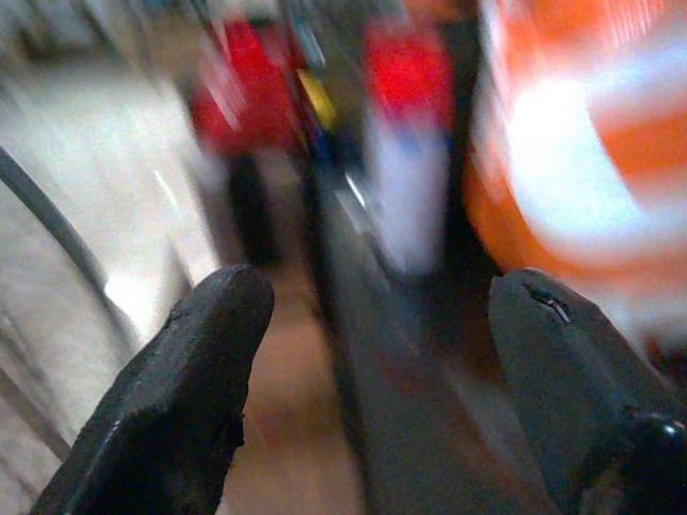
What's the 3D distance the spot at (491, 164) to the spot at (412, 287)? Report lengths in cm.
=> 14.2cm
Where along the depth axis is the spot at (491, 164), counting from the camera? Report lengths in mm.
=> 304mm
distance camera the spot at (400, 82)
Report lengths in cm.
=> 32.6cm
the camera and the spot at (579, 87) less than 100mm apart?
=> no
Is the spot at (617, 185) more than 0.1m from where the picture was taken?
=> yes
